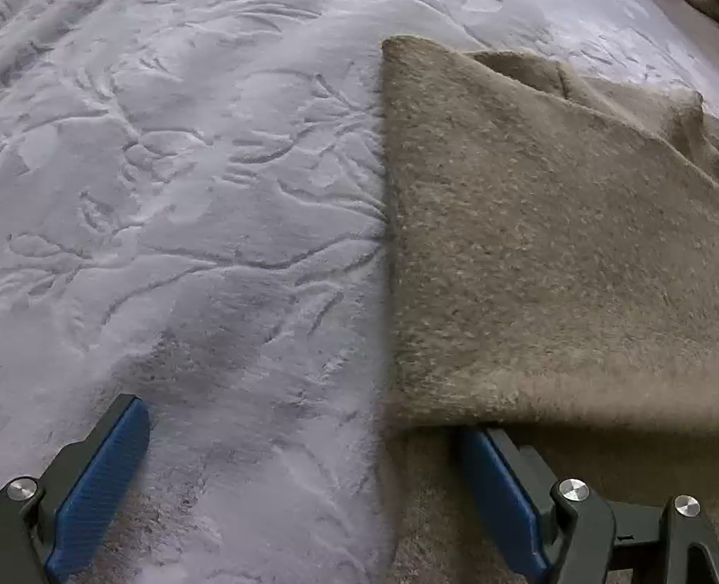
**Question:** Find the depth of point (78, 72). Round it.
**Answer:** 14 centimetres

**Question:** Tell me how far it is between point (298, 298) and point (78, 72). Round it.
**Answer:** 15 centimetres

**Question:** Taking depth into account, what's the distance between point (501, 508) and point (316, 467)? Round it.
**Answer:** 5 centimetres

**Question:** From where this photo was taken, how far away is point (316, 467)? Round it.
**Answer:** 11 centimetres

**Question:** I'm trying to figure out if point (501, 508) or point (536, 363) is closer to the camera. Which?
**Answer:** Point (501, 508)

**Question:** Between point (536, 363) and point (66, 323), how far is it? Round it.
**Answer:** 14 centimetres

